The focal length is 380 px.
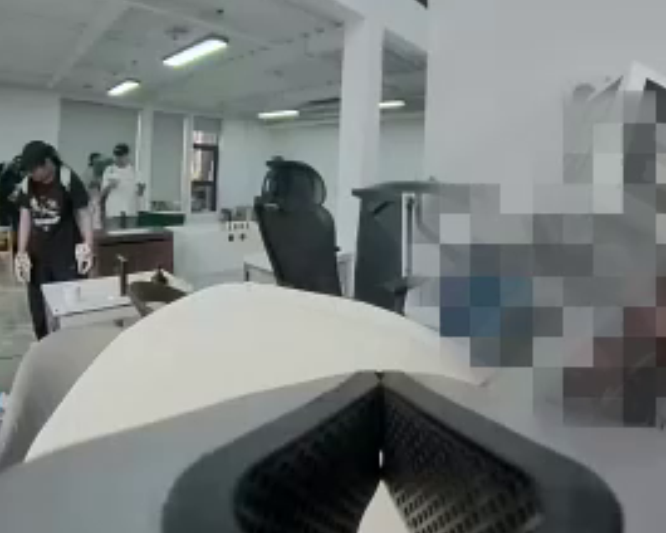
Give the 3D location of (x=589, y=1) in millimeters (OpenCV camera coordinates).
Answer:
(1991, -1996, 2078)

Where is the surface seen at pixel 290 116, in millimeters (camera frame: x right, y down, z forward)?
(-662, -2178, 5278)

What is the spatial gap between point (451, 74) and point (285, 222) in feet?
8.369

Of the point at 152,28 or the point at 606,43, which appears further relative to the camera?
the point at 152,28

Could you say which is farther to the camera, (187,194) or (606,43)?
(187,194)

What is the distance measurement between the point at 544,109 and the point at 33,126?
22.171 feet

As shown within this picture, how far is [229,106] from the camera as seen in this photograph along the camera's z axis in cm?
509.6

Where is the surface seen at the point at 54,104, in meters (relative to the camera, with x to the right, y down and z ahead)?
(-4.418, -2.300, 4.906)

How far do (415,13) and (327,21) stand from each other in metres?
0.876

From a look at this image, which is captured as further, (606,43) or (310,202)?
(606,43)

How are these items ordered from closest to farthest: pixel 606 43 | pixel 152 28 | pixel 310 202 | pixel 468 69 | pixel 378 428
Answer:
pixel 378 428, pixel 310 202, pixel 606 43, pixel 468 69, pixel 152 28

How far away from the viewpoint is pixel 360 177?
2.795m

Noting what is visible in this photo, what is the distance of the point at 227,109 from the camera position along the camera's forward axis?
5.119 metres

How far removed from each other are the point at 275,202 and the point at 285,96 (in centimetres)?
427.5

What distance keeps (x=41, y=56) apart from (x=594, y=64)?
6.114 metres

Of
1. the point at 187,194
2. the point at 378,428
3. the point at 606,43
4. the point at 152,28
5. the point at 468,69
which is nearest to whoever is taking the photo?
the point at 378,428

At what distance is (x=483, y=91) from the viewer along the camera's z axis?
2800 millimetres

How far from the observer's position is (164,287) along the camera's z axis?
1.535 metres

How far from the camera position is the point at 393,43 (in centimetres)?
296.8

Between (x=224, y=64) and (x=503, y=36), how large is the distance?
134.07 inches

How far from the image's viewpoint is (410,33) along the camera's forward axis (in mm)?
2905

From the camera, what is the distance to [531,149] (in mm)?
2620

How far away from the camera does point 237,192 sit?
552.4cm
